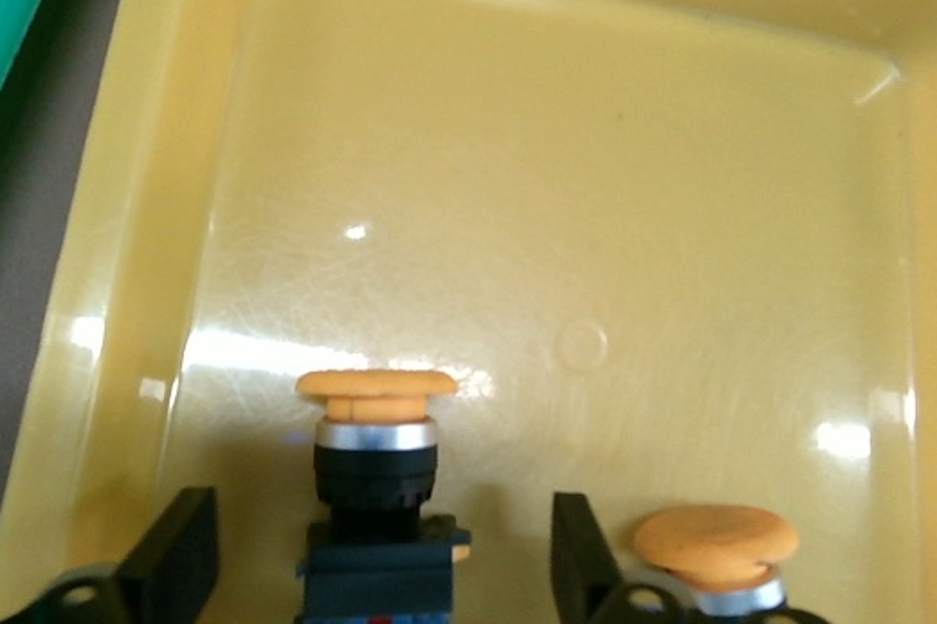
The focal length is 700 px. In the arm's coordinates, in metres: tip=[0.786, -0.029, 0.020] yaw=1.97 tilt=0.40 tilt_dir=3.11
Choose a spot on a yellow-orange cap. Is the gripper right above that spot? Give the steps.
Yellow-orange cap: pixel (721, 547)
Where the gripper would land: (389, 520)
Gap right in the picture ≈ 0.078 m
Gap up in the picture ≈ -0.007 m
Picture right, in the arm's axes = (cos(yaw), sin(yaw)) = (cos(1.97), sin(1.97)) = (-0.389, 0.921)
Picture up, in the arm's axes = (-sin(yaw), cos(yaw)) = (-0.921, -0.389)
Move = gap right × picture right + gap up × picture up = 0.078 × (-0.389, 0.921) + (-0.007) × (-0.921, -0.389) = (-0.024, 0.075) m
New position = tip + move = (0.786, -0.029) + (-0.024, 0.075) = (0.762, 0.046) m
Length of the move = √((-0.024)² + 0.075²) = 0.079 m
Lined up (within 0.02 m)? 0.079 ≥ 0.02, so no
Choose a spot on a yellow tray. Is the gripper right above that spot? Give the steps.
Yellow tray: pixel (629, 146)
Where the gripper would land: (389, 520)
Gap right in the picture ≈ 0.076 m
Gap up in the picture ≈ 0.106 m
Picture right, in the arm's axes = (cos(yaw), sin(yaw)) = (cos(1.97), sin(1.97)) = (-0.389, 0.921)
Picture up, in the arm's axes = (-sin(yaw), cos(yaw)) = (-0.921, -0.389)
Move = gap right × picture right + gap up × picture up = 0.076 × (-0.389, 0.921) + 0.106 × (-0.921, -0.389) = (-0.127, 0.029) m
New position = tip + move = (0.786, -0.029) + (-0.127, 0.029) = (0.659, 0.000) m
Length of the move = √((-0.127)² + 0.029²) = 0.130 m
Lined up (within 0.02 m)? 0.130 ≥ 0.02, so no
